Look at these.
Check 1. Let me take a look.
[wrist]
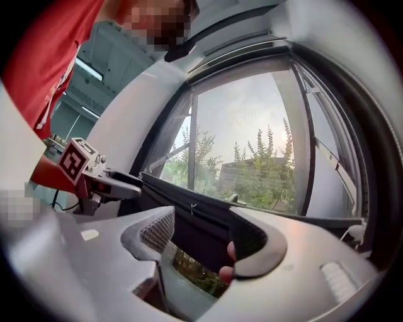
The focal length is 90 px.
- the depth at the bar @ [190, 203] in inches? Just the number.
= 7.5
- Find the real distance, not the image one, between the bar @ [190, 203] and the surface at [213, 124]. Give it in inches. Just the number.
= 20.4
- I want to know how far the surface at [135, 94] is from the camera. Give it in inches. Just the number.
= 14.7
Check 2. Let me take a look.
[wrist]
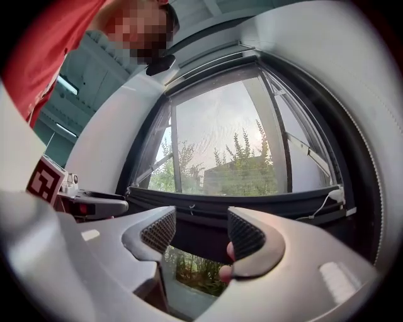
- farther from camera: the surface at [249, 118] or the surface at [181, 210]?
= surface at [249, 118]
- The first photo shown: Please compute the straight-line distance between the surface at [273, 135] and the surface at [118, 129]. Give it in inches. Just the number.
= 28.1
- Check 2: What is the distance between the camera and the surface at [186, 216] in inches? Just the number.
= 7.4
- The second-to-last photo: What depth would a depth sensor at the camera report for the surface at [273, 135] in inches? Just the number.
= 15.0
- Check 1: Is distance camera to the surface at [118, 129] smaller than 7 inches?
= No
